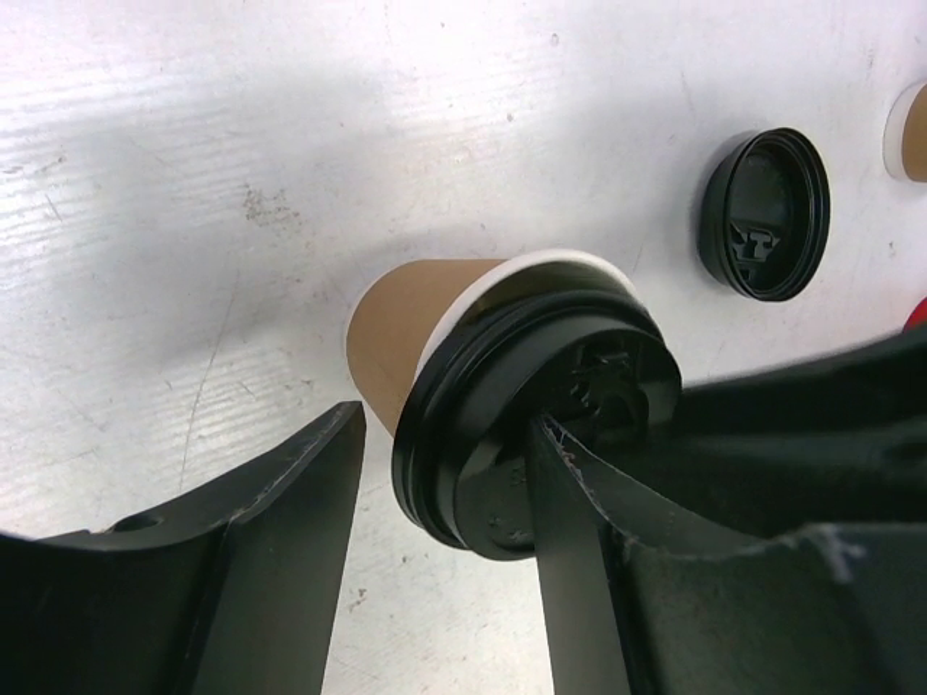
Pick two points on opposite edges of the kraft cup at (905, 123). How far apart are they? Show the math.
True span ≈ 5.6 cm
Edges: (905, 91), (905, 178)
Span in pixels = 178 − 91 = 87 px
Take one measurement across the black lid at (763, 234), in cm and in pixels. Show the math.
True span ≈ 8.8 cm
Edges: (757, 298), (774, 131)
Span in pixels = √((774 − 757)² + (298 − 131)²) = 168 px
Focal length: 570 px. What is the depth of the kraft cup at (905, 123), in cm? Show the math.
Depth = focal length × true span ÷ span in pixels = 570 × 5.6 ÷ 87 = 36.7 cm
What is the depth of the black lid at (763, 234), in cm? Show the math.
Depth = focal length × true span ÷ span in pixels = 570 × 8.8 ÷ 168 = 29.9 cm
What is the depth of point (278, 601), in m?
0.086
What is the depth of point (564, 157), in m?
0.254
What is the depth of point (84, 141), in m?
0.168
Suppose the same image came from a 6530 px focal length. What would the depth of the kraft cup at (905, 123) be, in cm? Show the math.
Depth = focal length × true span ÷ span in pixels = 6530 × 5.6 ÷ 87 = 420.3 cm
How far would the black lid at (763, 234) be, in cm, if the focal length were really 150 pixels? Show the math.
Depth = focal length × true span ÷ span in pixels = 150 × 8.8 ÷ 168 = 7.9 cm
